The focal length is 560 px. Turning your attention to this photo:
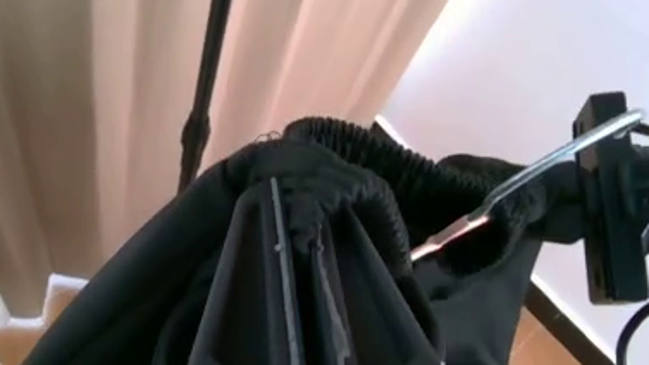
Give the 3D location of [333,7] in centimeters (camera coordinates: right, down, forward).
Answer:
(1.1, -34.6, 115.1)

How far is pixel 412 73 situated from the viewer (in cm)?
176.0

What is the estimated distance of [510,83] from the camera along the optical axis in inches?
61.27

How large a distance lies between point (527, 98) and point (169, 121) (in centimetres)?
94.2

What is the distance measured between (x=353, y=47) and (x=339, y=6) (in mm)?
196

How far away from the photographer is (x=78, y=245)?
1256 mm

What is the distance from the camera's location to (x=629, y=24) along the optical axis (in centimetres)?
130.4

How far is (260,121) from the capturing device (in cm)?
132.0

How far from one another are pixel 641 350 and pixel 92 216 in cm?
140.1

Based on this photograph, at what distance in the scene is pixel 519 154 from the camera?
1.594m

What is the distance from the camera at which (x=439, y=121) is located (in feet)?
5.831

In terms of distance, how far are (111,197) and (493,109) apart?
104.9 cm

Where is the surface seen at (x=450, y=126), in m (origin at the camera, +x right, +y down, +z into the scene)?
(0.364, -0.164, 1.749)

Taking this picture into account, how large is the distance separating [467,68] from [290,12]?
28.62 inches

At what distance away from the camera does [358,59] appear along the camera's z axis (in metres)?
1.423

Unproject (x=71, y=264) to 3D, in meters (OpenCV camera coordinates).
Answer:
(-0.636, 0.203, 1.326)

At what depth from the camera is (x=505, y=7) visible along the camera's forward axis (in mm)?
1493
